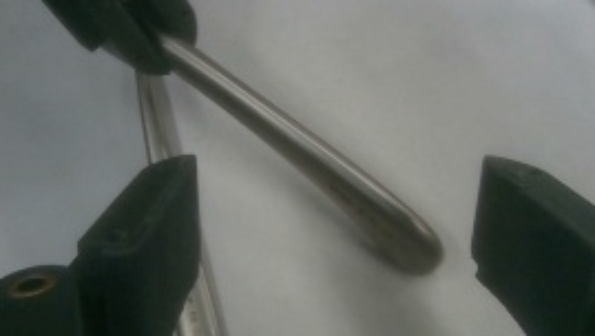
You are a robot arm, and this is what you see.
[request] So how much further back is point (1, 85) than point (266, 297), then? In inches, please. Number only.
[reply] 1.3
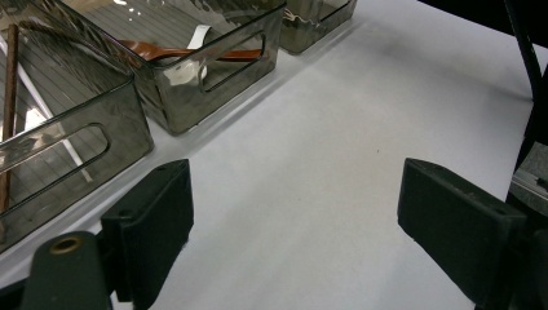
[request] So how much further back is point (39, 61) than point (73, 23), then? In inches, please. Number only.
[reply] 2.0
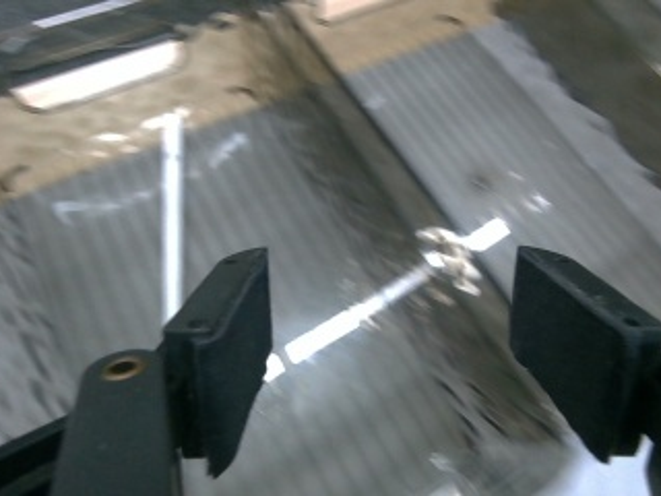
[request] So how much further back is point (560, 180) than point (643, 104), then? In inches, please. Number only.
[reply] 1.6
